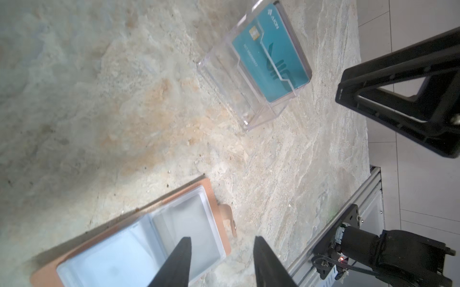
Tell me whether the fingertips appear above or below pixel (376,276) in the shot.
above
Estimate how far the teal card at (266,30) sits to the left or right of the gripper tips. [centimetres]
5.1 right
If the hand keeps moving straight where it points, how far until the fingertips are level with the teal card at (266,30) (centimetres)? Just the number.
14.9
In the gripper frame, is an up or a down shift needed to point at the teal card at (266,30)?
up
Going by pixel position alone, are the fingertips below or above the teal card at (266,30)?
below
